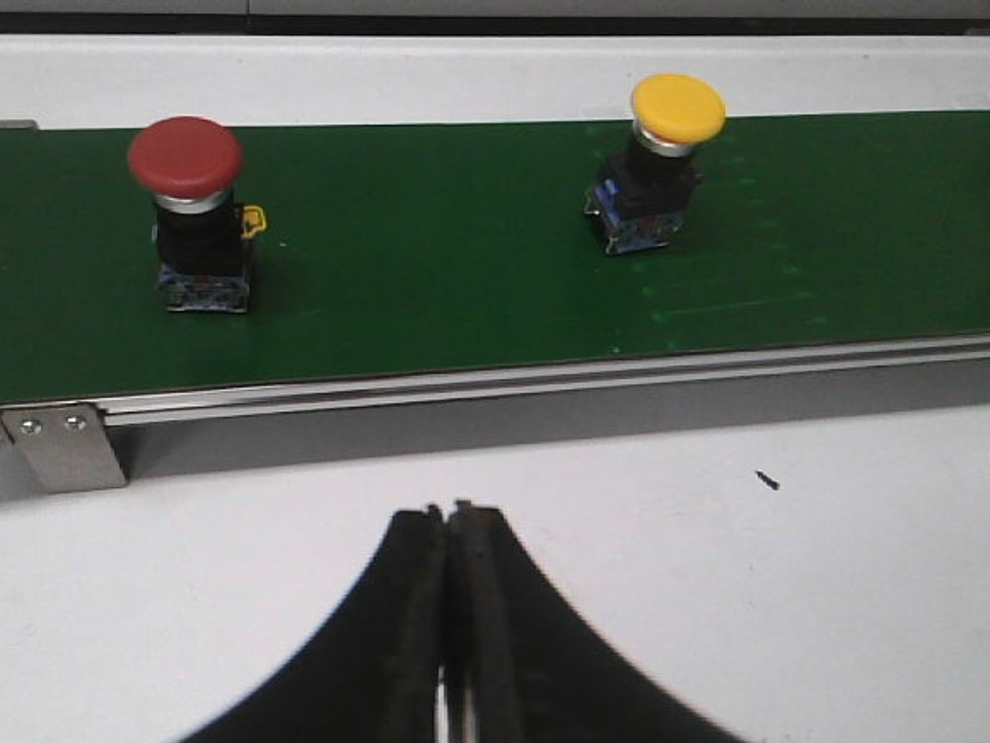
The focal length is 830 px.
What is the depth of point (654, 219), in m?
0.370
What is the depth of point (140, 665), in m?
0.331
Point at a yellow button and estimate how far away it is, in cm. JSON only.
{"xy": [676, 106], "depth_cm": 33.5}
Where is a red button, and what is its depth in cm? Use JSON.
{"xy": [183, 157], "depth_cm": 29.1}
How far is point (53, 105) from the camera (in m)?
0.497
